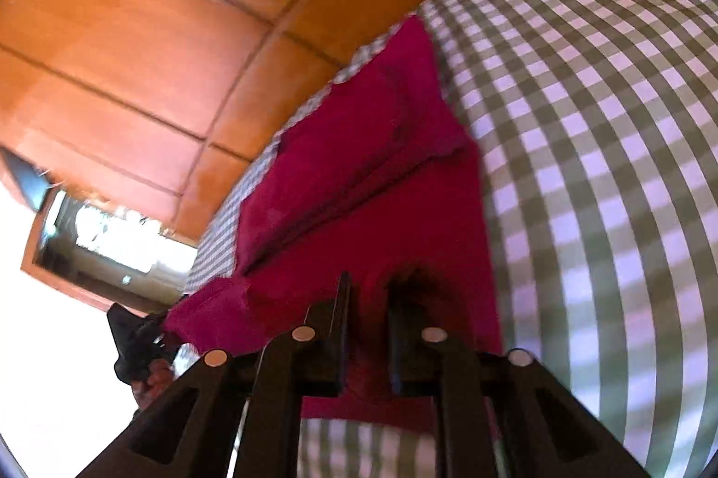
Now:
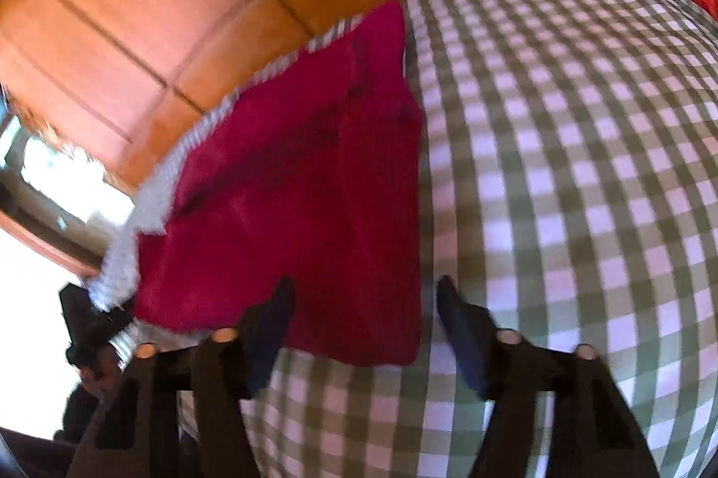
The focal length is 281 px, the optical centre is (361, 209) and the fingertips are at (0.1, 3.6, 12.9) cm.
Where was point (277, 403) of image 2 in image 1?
[371, 456]
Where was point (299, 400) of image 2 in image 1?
[391, 455]
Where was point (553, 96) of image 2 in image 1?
[610, 101]
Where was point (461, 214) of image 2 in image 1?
[537, 262]
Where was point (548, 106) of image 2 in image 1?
[607, 114]
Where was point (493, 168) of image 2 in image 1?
[563, 202]
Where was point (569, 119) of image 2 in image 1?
[631, 126]
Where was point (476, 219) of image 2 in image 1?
[554, 266]
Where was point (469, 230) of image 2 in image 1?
[548, 279]
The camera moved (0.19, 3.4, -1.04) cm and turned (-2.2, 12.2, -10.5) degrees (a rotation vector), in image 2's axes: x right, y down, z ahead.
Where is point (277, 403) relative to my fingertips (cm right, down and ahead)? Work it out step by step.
Match in image 1: (371, 456)
Lens distortion: too large to triangulate
Estimated depth ~ 14.8 cm
Right of the camera ~ -5.6 cm
Down from the camera ~ 13.0 cm
Offset = (right, down, depth) - fingertips = (-5.6, 13.0, 14.8) - (0.1, 3.6, 12.9) = (-5.7, 9.4, 1.9) cm
Between the fingers? no
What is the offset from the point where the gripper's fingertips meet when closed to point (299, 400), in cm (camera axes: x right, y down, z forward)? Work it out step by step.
Match in image 1: (391, 455)
Lens distortion: too large to triangulate
Estimated depth ~ 14.2 cm
Right of the camera ~ -3.9 cm
Down from the camera ~ 11.9 cm
Offset = (right, down, depth) - fingertips = (-3.9, 11.9, 14.2) - (0.1, 3.6, 12.9) = (-4.0, 8.3, 1.3) cm
Between the fingers? no
